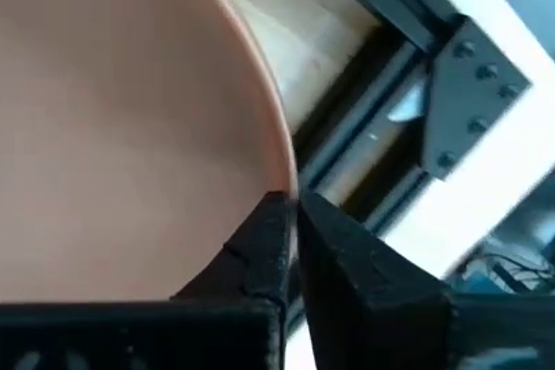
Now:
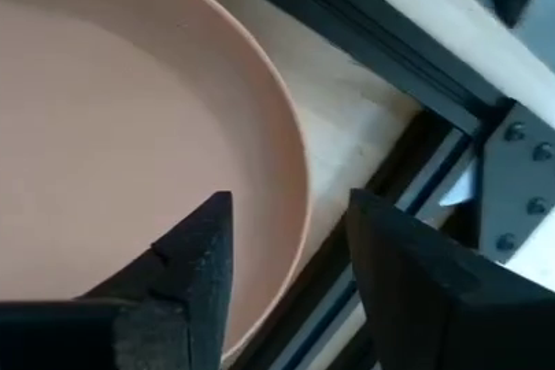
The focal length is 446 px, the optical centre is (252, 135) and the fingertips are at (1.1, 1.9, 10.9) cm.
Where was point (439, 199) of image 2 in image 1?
[388, 113]
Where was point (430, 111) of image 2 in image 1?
[387, 22]
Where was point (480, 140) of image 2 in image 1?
[431, 56]
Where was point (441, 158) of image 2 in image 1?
[393, 72]
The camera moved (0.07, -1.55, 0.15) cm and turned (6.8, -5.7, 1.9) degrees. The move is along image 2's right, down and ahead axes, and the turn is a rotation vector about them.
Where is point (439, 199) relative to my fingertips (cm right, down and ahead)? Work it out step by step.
Match in image 1: (388, 113)
Lens distortion: small
With the camera's turn undone = (388, 113) rotated by (-6.8, 5.7, -1.9) degrees = (438, 161)
Parallax in y = 161 - 199 = -38 px
Pixels from centre = 161 - 135 = 26 px
Depth = (focal length * move down - pixels from centre * move ahead) / parallax = (446 * (-1.55) - 26 * 0.15) / (-38) = (-691.3 - 3.9) / (-38) = -695.2 / (-38) = 18.3 cm
Right of the camera = (x - centre x) * depth / focal length = (439 - 252) * 18.3 / 446 = 7.7 cm
Down from the camera = (y - centre y) * depth / focal length = (199 - 135) * 18.3 / 446 = 2.6 cm
Offset = (right, down, depth) - fingertips = (7.7, 2.6, 18.3) - (1.1, 1.9, 10.9) = (6.6, 0.7, 7.4) cm
Between the fingers? no
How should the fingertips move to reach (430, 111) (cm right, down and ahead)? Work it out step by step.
Match in image 1: (387, 22)
Lens distortion: small
With the camera's turn undone = (387, 22) rotated by (-6.8, 5.7, -1.9) degrees = (430, 69)
Parallax in y = 69 - 111 = -42 px
Pixels from centre = 69 - 135 = -66 px
Depth = (focal length * move down - pixels from centre * move ahead) / parallax = (446 * (-1.55) - (-66) * 0.15) / (-42) = (-691.3 - (-9.9)) / (-42) = -681.4 / (-42) = 16.2 cm
Right of the camera = (x - centre x) * depth / focal length = (430 - 252) * 16.2 / 446 = 6.5 cm
Down from the camera = (y - centre y) * depth / focal length = (111 - 135) * 16.2 / 446 = -0.9 cm
Offset = (right, down, depth) - fingertips = (6.5, -0.9, 16.2) - (1.1, 1.9, 10.9) = (5.4, -2.8, 5.3) cm
Between the fingers? no
